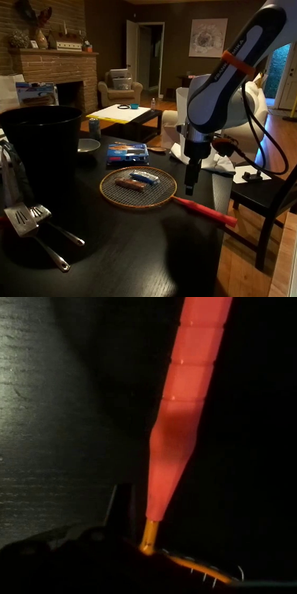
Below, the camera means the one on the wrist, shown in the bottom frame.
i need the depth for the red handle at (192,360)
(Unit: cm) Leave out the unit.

18.9

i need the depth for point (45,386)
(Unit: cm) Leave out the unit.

22.7

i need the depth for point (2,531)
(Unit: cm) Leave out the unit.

25.6

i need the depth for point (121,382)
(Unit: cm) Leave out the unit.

22.7

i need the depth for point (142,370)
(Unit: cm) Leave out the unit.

22.5

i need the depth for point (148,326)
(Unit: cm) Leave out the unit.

21.7

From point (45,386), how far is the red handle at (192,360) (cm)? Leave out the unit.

8.9

